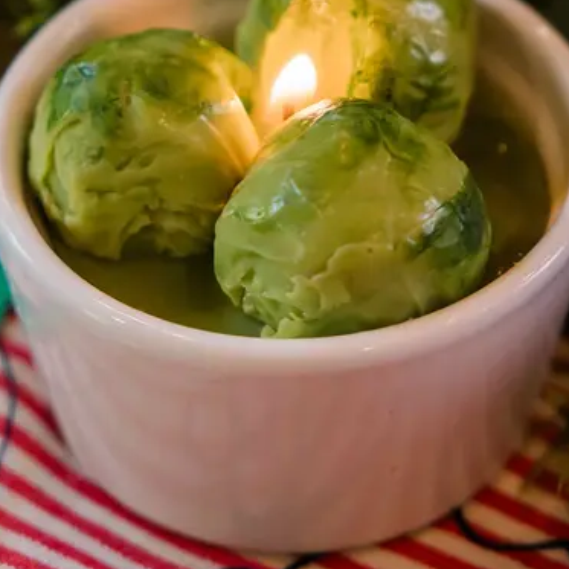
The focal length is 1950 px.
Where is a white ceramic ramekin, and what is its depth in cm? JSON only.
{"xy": [293, 394], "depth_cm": 26.6}
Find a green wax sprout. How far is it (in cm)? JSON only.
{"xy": [350, 226], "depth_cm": 26.4}
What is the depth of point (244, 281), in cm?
27.2
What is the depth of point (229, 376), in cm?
26.5
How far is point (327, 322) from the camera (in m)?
0.267
